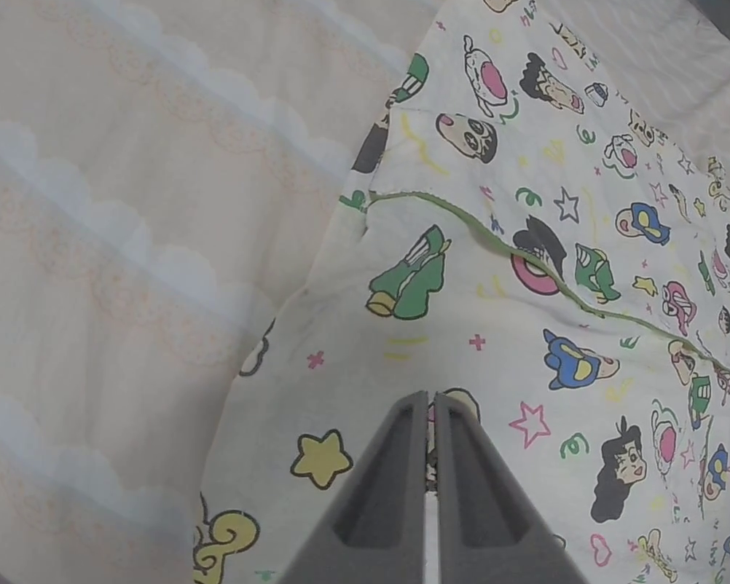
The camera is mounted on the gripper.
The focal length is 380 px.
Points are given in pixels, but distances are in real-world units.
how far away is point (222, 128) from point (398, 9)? 14.2 centimetres
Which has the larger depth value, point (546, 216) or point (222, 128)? point (546, 216)
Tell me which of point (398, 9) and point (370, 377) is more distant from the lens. point (398, 9)
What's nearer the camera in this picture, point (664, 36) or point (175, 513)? point (175, 513)
